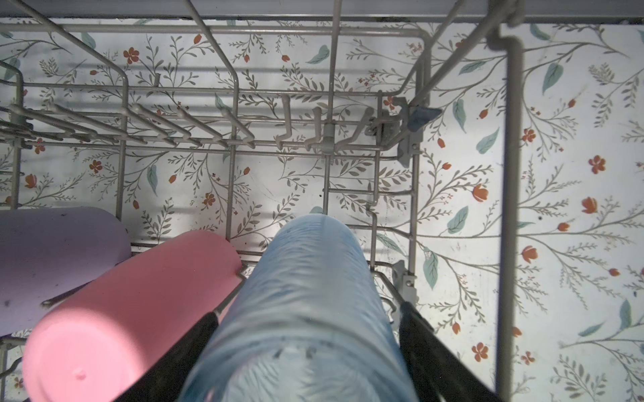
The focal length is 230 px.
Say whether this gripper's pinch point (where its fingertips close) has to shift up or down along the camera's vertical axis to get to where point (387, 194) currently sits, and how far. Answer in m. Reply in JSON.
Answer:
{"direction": "up", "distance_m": 0.051}

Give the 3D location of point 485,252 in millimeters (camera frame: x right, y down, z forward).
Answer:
(180, 55, 231)

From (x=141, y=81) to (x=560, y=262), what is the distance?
48.2 cm

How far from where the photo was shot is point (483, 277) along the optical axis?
0.230 meters

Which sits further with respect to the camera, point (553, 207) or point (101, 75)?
point (101, 75)

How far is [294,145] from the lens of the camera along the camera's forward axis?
0.806 ft

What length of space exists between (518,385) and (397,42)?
351 millimetres

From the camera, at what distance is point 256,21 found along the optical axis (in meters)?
0.253

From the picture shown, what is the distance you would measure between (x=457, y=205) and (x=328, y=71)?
19.1cm

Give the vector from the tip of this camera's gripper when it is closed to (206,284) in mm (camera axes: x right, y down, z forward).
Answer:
(-67, 4, 54)

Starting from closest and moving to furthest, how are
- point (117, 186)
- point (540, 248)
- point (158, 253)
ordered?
1. point (158, 253)
2. point (540, 248)
3. point (117, 186)

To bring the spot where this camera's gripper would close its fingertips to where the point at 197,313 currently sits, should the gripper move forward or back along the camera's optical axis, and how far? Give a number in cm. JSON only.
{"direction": "forward", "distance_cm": 3.8}

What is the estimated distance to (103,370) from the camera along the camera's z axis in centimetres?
9.9

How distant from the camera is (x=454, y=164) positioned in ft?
0.773

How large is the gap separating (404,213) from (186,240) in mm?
204

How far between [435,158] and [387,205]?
68mm

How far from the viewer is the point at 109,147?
258mm

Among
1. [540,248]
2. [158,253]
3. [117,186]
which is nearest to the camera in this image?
[158,253]

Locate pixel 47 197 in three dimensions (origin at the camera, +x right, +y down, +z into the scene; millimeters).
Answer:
(-304, 2, 261)

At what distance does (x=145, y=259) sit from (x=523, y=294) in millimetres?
332

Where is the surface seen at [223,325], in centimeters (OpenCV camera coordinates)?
(-2.7, 3.8, 7.1)

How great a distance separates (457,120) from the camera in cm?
23.7

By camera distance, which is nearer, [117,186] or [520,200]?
[520,200]

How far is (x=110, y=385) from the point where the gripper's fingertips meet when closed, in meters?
0.092

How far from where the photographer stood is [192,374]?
6.5 cm

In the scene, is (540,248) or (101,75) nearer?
(540,248)

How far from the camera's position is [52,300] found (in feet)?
0.491
